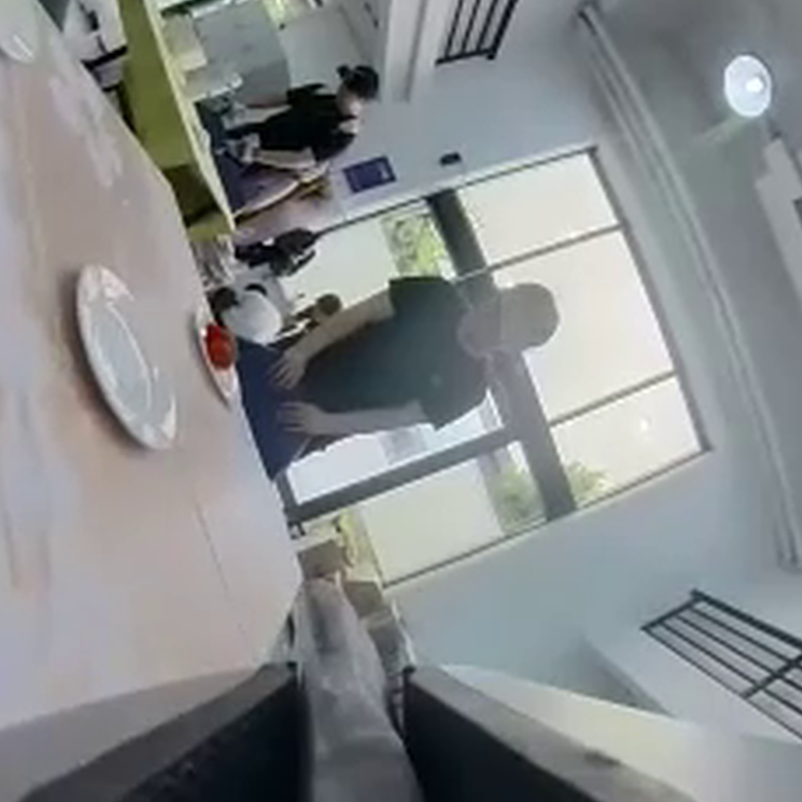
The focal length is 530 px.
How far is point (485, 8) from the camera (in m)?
3.77
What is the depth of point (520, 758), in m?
0.07
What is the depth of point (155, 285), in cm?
54.5
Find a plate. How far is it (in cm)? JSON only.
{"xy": [106, 313], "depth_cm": 36.9}
